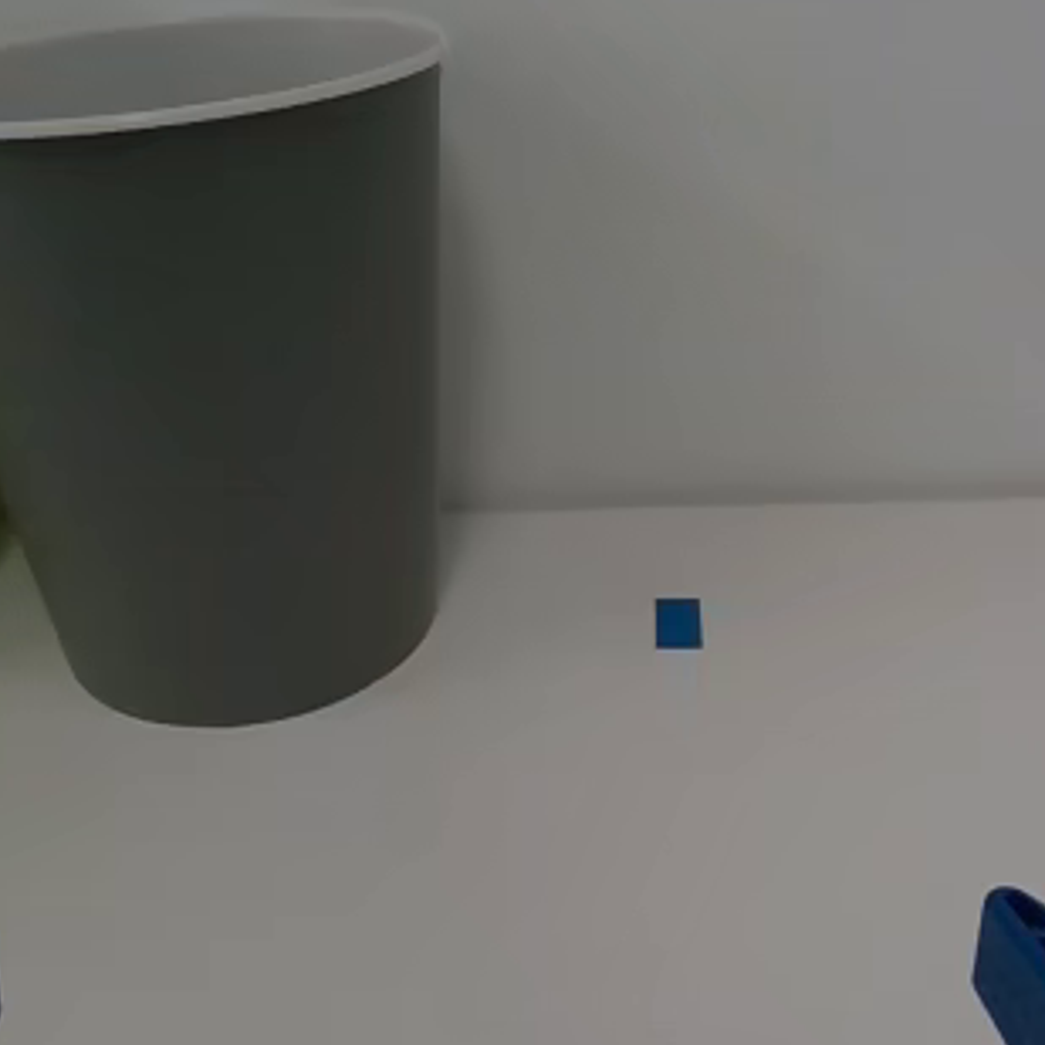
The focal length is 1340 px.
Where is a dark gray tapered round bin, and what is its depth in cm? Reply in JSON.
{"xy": [197, 343], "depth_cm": 41.5}
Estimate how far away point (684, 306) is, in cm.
59.2
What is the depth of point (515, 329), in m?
0.603
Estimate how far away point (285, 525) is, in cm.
46.4
